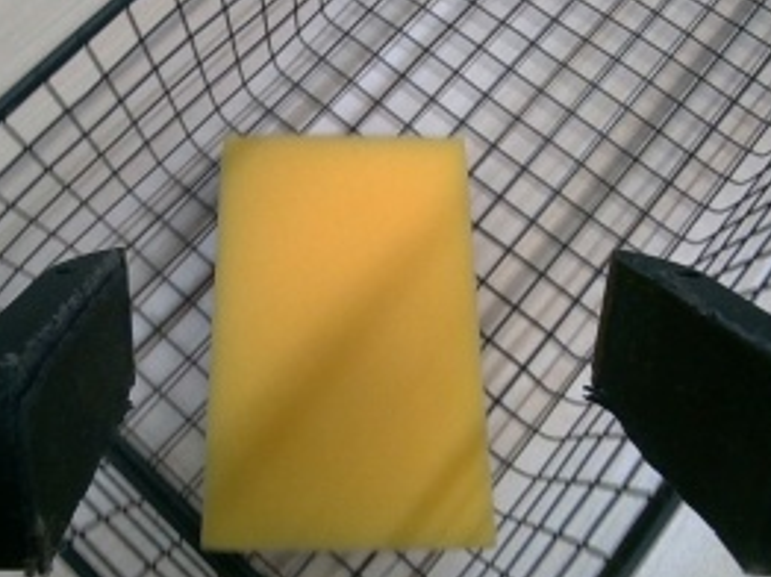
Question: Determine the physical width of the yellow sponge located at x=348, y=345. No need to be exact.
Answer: Maybe 3 inches.

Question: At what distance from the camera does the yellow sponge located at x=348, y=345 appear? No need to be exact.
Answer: The camera is 6 inches from the yellow sponge located at x=348, y=345.

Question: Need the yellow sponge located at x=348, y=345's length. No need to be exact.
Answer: Around 4 inches, longest side.

